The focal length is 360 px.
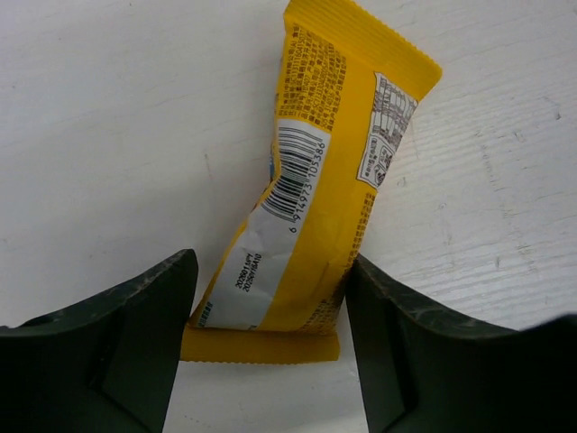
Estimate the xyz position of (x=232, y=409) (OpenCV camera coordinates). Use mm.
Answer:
(-22, 86, 160)

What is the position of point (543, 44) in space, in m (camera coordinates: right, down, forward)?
(0.105, -0.070, 0.141)

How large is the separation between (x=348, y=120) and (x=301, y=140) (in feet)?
0.059

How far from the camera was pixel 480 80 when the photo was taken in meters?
0.143

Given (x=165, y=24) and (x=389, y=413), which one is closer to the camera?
(x=389, y=413)

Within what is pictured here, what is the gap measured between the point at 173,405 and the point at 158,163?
11.0 cm

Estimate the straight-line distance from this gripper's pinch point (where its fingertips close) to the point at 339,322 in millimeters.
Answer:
41

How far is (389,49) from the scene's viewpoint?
124 millimetres

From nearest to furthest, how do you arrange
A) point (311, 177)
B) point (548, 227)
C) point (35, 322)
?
point (35, 322)
point (311, 177)
point (548, 227)

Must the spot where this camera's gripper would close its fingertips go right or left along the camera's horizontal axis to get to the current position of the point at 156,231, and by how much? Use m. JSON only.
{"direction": "left", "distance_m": 0.049}

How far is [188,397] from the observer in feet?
0.525

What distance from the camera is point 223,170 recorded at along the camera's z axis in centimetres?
15.1

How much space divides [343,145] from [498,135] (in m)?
0.074

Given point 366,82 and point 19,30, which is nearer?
point 366,82

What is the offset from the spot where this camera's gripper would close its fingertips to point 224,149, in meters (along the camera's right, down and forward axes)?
(-0.019, -0.047, 0.001)

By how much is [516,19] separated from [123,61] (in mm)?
162

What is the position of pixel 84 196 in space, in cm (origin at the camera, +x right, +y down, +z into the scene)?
(-8.7, -1.0, 15.5)

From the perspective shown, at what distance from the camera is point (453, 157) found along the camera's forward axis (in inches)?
5.74

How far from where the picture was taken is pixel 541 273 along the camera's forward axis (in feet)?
0.484

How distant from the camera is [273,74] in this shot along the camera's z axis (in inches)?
5.78

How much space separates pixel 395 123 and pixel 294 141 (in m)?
0.040

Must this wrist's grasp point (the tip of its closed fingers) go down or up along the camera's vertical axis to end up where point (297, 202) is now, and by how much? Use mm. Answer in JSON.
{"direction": "up", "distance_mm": 22}

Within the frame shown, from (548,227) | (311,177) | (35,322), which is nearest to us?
(35,322)

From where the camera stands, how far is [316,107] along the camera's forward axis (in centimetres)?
11.5

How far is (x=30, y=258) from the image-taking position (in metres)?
0.159

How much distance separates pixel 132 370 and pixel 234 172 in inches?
3.42
